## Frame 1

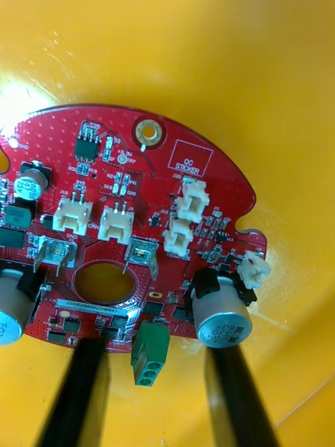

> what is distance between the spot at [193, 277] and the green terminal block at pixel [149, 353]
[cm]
2.9 centimetres.
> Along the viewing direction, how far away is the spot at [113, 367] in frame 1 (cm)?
11.4 centimetres.
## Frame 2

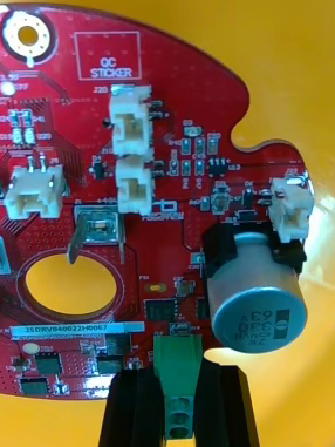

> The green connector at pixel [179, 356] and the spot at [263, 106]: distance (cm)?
6.7 centimetres.
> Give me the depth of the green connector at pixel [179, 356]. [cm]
11.1 centimetres.
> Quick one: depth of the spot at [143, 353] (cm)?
12.2 centimetres.
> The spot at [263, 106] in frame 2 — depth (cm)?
12.2 centimetres.
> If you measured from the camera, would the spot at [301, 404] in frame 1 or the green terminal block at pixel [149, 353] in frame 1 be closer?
The green terminal block at pixel [149, 353] in frame 1.
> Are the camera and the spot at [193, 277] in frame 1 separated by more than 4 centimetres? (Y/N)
Y.
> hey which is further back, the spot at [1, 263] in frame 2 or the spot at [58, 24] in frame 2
The spot at [1, 263] in frame 2.
